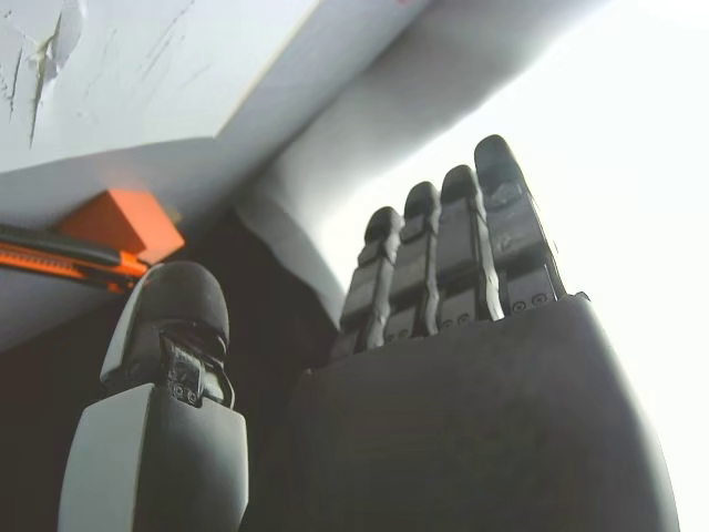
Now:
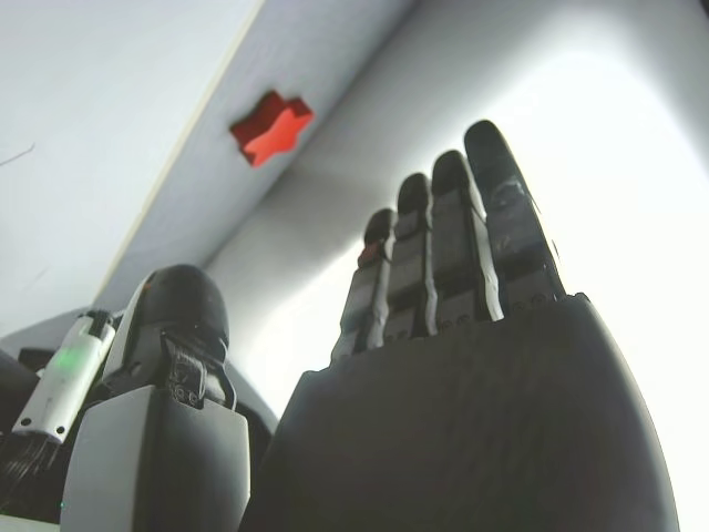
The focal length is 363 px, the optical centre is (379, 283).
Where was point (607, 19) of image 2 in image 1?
out of view
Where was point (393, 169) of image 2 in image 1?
[530, 30]
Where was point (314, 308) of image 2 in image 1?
[403, 189]
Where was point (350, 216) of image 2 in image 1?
[466, 86]
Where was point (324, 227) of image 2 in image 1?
[432, 98]
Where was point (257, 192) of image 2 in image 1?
[373, 48]
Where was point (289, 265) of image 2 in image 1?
[386, 139]
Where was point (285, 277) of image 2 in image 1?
[379, 153]
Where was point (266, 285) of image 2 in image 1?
[357, 160]
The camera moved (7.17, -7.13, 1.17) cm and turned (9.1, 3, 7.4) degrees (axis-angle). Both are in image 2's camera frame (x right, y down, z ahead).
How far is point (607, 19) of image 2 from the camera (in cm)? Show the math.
Match in image 1: out of view, so can't triangulate
Estimated depth ≈ 24.5 cm
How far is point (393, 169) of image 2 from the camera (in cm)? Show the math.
Match in image 1: (530, 30)
Lens distortion: small
Without the rotation = (530, 30) rotated by (-9.1, -3, -7.4) degrees = (469, 97)
Shift in x = 469 − 393 = 76 px
Pixels from centre = 469 − 379 = 90 px
Depth = (focal length × move right − pixels from centre × move ahead) / shift = (363 × 7.17 − 90 × 1.17) / 76 = (2602.71 − 105.3) / 76 = 2497.41 / 76 = 32.9 cm
